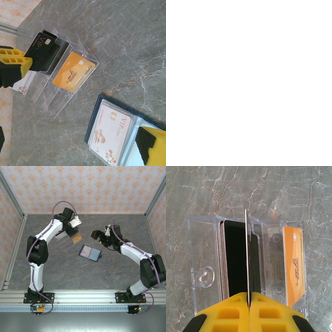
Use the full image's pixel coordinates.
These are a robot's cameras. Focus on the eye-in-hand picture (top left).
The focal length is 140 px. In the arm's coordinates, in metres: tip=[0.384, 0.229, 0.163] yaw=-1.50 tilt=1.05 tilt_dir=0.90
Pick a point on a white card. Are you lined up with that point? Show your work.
White card: at (111, 133)
Going straight down, the gripper lands at: (153, 119)
Offset right in the image ≈ -0.060 m
Offset up in the image ≈ -0.025 m
Image right, in the arm's axes = (cos(yaw), sin(yaw)) = (cos(-1.50), sin(-1.50)) = (0.071, -0.997)
Image up, in the arm's axes = (-sin(yaw), cos(yaw)) = (0.997, 0.071)
Move = offset right · image right + offset up · image up = -0.060 · (0.071, -0.997) + (-0.025) · (0.997, 0.071) = (-0.029, 0.058) m
New position = tip + move = (0.384, 0.229) + (-0.029, 0.058) = (0.355, 0.287) m
Distance to move = √((-0.029)² + 0.058²) = 0.065 m
Lined up (within 0.02 m)? 0.065 ≥ 0.02, so no
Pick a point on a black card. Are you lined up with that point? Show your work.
Black card: at (43, 50)
Going straight down, the gripper lands at: (153, 119)
Offset right in the image ≈ -0.142 m
Offset up in the image ≈ 0.120 m
Image right, in the arm's axes = (cos(yaw), sin(yaw)) = (cos(-1.50), sin(-1.50)) = (0.071, -0.997)
Image up, in the arm's axes = (-sin(yaw), cos(yaw)) = (0.997, 0.071)
Move = offset right · image right + offset up · image up = -0.142 · (0.071, -0.997) + 0.120 · (0.997, 0.071) = (0.110, 0.150) m
New position = tip + move = (0.384, 0.229) + (0.110, 0.150) = (0.494, 0.379) m
Distance to move = √(0.110² + 0.150²) = 0.186 m
Lined up (within 0.02 m)? 0.186 ≥ 0.02, so no
